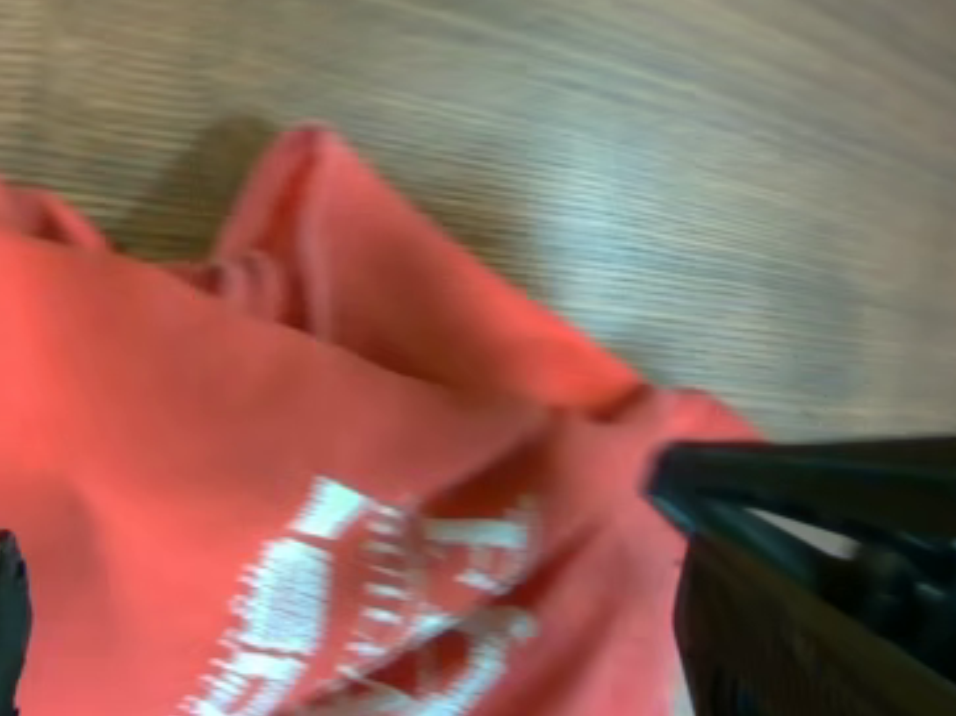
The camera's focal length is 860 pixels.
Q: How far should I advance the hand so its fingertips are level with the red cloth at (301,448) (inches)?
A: 3.2 in
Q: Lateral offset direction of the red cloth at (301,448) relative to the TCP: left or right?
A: Left
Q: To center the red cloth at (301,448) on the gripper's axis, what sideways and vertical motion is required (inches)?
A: 0.5 in left, 1.8 in down
